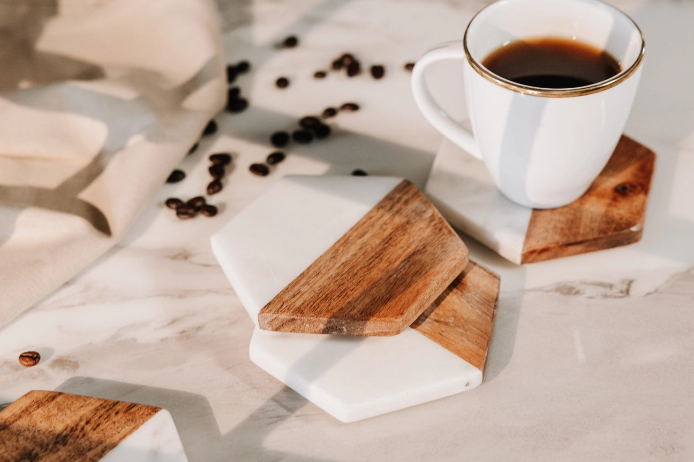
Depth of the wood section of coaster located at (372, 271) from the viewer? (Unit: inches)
16.1 inches
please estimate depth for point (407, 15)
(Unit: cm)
58.8 centimeters
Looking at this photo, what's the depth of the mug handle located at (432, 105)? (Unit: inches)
17.5 inches
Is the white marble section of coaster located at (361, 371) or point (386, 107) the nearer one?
the white marble section of coaster located at (361, 371)
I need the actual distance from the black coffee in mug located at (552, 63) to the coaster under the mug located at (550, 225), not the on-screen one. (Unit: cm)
7.4 centimeters
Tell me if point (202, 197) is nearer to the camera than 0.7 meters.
yes
